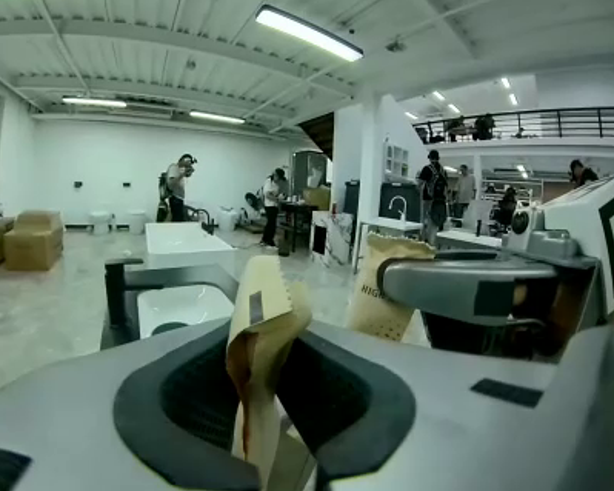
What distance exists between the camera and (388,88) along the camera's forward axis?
3.279 meters

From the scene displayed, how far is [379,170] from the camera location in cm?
384.7

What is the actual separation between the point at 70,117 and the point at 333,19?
18.856 ft

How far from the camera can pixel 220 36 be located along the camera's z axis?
208.7 cm

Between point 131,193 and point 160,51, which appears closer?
point 160,51

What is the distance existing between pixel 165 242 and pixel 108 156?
4203 millimetres

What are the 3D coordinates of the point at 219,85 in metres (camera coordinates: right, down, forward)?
(-1.598, -3.080, 3.586)

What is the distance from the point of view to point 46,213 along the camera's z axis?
2054 mm

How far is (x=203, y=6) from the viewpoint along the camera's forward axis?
1.504m

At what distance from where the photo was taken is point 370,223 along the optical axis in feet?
12.041

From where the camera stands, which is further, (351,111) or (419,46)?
(351,111)

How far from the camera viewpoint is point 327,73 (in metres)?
3.275

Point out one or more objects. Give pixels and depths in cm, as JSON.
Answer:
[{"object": "sink", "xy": [168, 311], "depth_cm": 75.5}]

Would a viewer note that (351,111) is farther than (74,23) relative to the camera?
Yes

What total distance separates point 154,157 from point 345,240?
190.36 inches

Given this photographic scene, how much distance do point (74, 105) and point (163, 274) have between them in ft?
19.149

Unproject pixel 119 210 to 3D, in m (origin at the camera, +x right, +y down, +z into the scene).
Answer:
(-4.490, -0.726, 4.423)

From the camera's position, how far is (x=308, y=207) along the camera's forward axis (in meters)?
4.897
